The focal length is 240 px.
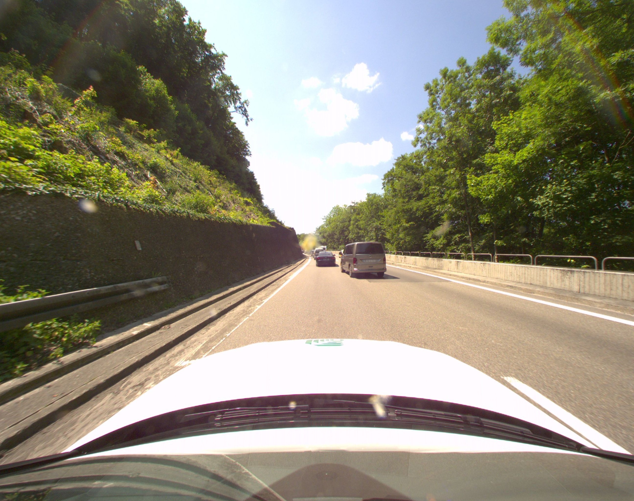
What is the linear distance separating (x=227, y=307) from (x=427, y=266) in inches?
605

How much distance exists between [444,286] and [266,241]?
12.7m

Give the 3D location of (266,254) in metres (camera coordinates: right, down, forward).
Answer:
(-3.89, 0.39, 16.94)

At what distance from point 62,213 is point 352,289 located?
781cm

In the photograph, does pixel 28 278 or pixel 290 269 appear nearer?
pixel 28 278

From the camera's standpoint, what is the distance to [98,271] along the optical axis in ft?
13.7

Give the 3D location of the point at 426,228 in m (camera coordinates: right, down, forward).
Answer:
(16.35, -3.17, 36.82)

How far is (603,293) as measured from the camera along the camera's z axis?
660 cm

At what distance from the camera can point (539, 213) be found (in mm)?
11565

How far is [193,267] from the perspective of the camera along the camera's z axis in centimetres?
714

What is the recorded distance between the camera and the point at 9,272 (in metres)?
3.59

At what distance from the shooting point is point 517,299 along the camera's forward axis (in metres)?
6.97

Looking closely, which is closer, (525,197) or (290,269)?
(525,197)

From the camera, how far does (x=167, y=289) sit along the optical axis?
5751 mm

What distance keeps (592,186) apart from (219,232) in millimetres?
16244

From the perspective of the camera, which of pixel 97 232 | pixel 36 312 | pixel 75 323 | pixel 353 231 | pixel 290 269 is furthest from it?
pixel 353 231

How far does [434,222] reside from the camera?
32266mm

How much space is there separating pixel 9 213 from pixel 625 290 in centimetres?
1317

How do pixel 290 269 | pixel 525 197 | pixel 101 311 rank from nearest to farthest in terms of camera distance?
1. pixel 101 311
2. pixel 525 197
3. pixel 290 269

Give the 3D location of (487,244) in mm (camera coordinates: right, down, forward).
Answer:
(14769, -428, 21114)

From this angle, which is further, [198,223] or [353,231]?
[353,231]

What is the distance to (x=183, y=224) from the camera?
7487 millimetres

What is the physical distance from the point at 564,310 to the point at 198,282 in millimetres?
9677
